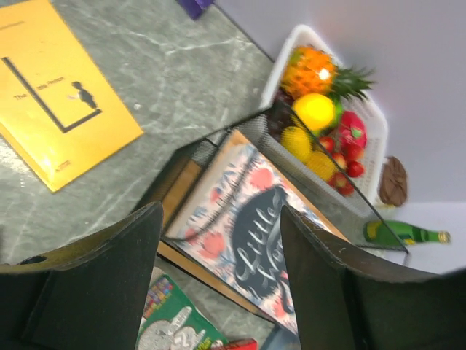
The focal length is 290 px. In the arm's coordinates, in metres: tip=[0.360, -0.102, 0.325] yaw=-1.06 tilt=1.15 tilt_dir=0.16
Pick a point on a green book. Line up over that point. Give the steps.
Green book: at (173, 324)
Going straight down, the gripper lands at: (94, 214)
Offset right in the picture ≈ 0.106 m
Offset up in the picture ≈ -0.155 m
Picture right, in the arm's axes = (cos(yaw), sin(yaw)) = (cos(-1.06), sin(-1.06)) = (0.489, -0.872)
Picture up, in the arm's axes = (-sin(yaw), cos(yaw)) = (0.872, 0.489)
Move = offset right · picture right + offset up · picture up = 0.106 · (0.489, -0.872) + (-0.155) · (0.872, 0.489) = (-0.083, -0.168) m
New position = tip + move = (0.360, -0.102) + (-0.083, -0.168) = (0.277, -0.270) m
Length of the move = √((-0.083)² + (-0.168)²) = 0.187 m
Already lined up (within 0.02 m)? 0.187 ≥ 0.02, so no
